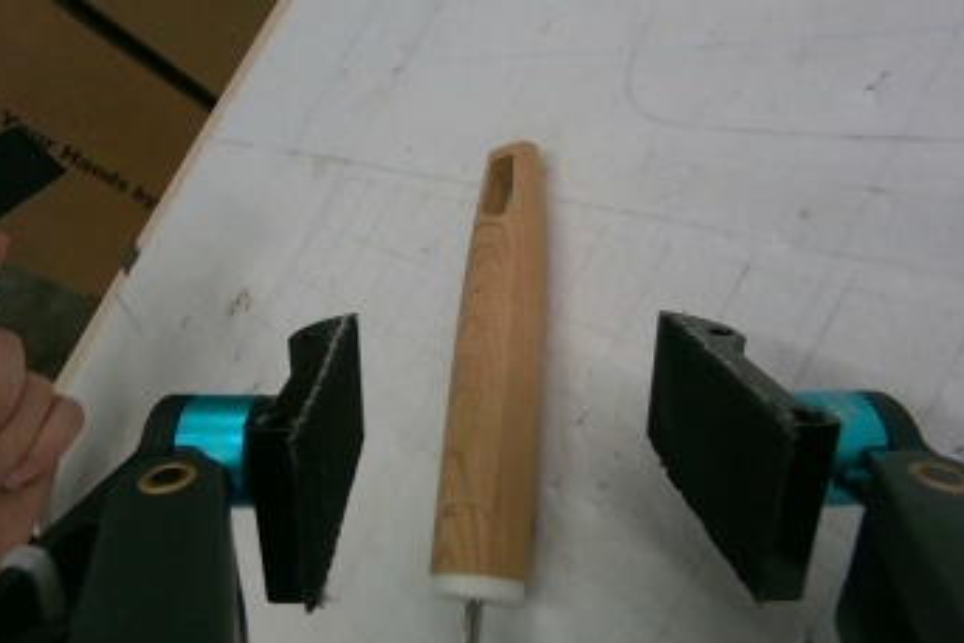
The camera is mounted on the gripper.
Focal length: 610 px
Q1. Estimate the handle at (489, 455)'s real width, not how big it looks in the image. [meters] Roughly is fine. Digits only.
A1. 0.02

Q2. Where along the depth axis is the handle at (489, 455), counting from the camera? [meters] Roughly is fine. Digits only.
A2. 0.13

